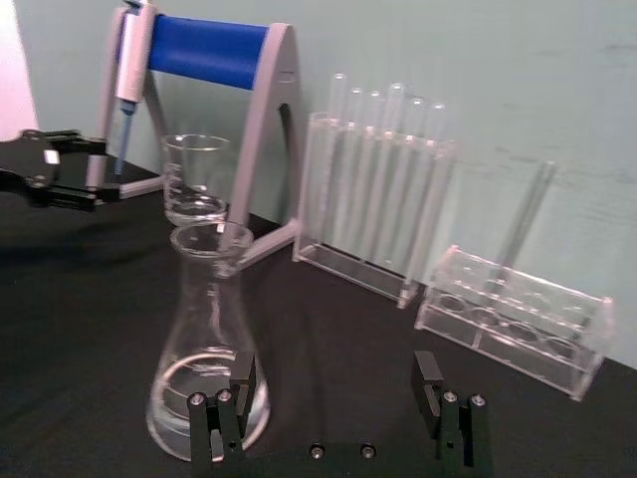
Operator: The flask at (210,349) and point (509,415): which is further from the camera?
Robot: point (509,415)
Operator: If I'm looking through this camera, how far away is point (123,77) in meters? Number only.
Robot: 0.498
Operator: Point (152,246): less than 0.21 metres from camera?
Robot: Nope.
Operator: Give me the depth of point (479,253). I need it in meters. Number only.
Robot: 0.452
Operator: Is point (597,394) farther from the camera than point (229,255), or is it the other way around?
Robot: point (597,394)
